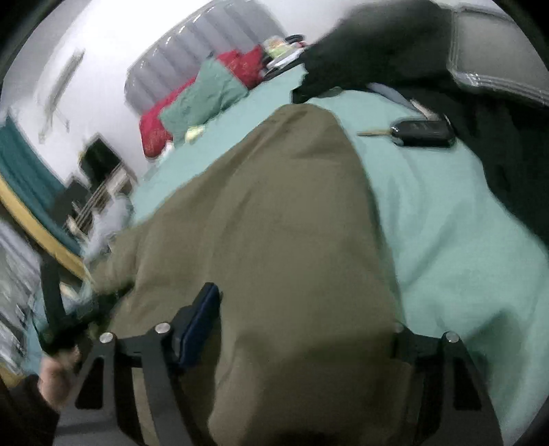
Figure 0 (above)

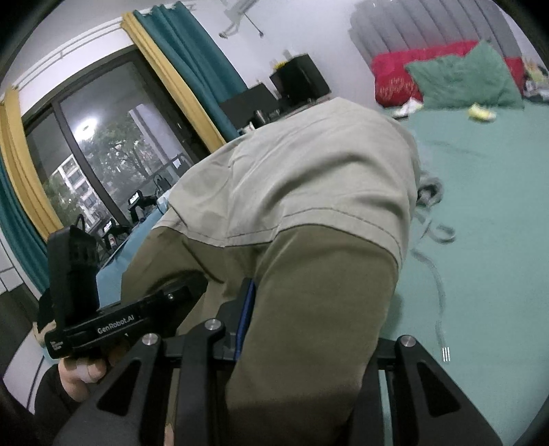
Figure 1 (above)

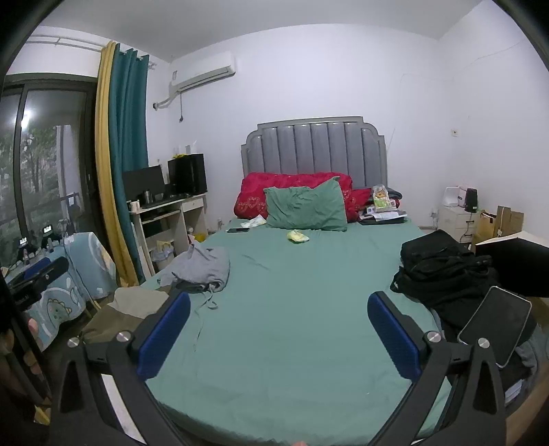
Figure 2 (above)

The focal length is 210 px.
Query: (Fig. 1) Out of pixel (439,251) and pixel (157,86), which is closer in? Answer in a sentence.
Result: Checking pixel (439,251) against pixel (157,86), the one with less depth is pixel (439,251).
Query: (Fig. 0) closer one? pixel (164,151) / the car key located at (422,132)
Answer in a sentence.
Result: Of pixel (164,151) and the car key located at (422,132), the lower depth value goes to the car key located at (422,132).
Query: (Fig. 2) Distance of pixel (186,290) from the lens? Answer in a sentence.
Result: The estimated depth of pixel (186,290) from the camera is 81.7 cm.
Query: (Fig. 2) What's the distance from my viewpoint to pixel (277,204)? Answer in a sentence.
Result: Pixel (277,204) appears at a camera distance of 165.5 cm.
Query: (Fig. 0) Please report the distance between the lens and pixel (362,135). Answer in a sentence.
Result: The camera sees pixel (362,135) at a depth of 20.4 cm.
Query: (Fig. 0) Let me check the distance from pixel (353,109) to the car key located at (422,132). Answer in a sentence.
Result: Pixel (353,109) and the car key located at (422,132) are 15.0 cm apart.
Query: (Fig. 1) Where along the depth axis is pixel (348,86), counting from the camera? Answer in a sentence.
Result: The depth of pixel (348,86) is 153.8 cm.
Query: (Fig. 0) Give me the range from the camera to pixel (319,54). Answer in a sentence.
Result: Looking through the camera, pixel (319,54) is about 32.7 cm away.
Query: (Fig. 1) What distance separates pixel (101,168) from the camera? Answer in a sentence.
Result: From the lens, pixel (101,168) is about 164.0 cm away.
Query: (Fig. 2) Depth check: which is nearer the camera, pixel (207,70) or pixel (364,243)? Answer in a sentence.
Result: Between pixel (207,70) and pixel (364,243), the lens is nearest to pixel (364,243).
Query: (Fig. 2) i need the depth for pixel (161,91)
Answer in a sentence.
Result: In camera coordinates, pixel (161,91) has a depth of 205.9 cm.
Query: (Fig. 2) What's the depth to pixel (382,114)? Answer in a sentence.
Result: Seen from the camera, pixel (382,114) lies at a depth of 177.7 cm.
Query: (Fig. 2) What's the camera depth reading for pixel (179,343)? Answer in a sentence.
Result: The distance between the lens and pixel (179,343) is 52.7 cm.
